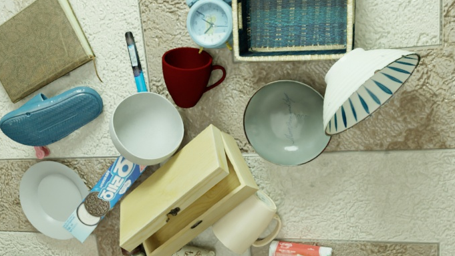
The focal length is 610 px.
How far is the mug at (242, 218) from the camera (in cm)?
112.2
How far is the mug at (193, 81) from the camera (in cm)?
107.8
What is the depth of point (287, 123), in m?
1.015
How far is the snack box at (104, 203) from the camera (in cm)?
120.1
